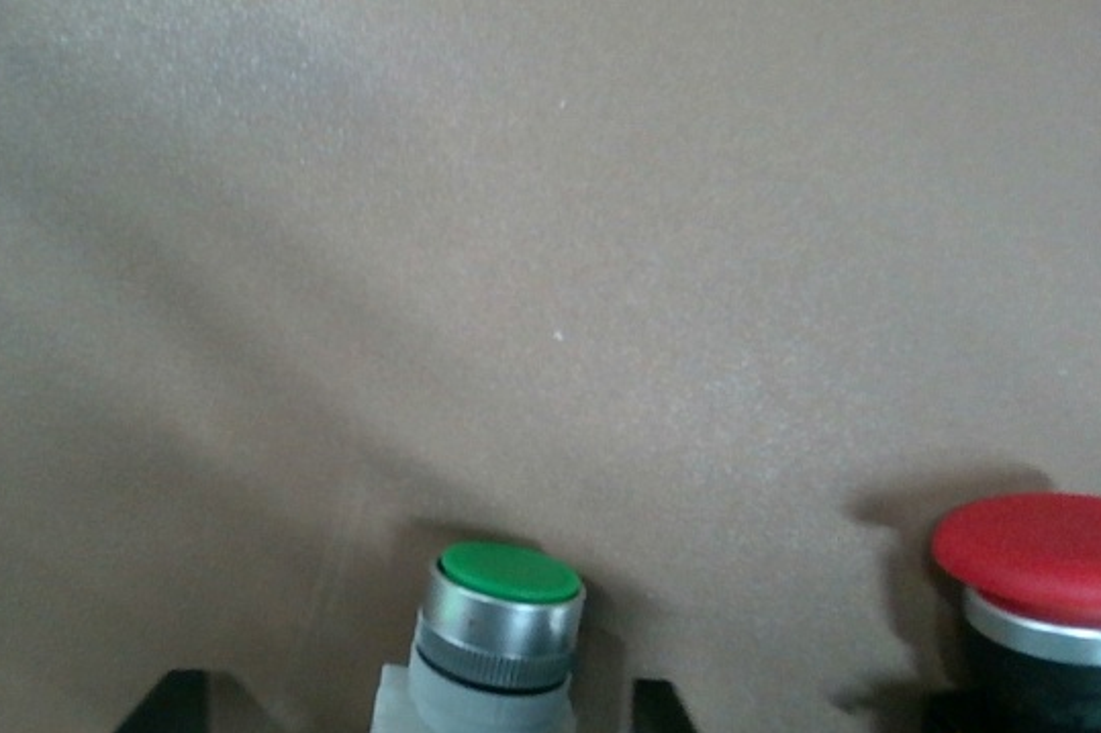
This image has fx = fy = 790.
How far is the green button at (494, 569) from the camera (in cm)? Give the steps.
True span ≈ 2.3 cm
Endpoints: (440, 559), (578, 586)
Apparent span = √((578 - 440)² + (586 - 559)²) = 141 px
Depth = focal length · true span / apparent span = 790 · 2.3 / 141 = 12.9 cm
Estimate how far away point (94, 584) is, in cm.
14.5
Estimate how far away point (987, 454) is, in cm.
14.9
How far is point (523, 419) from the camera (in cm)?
14.4
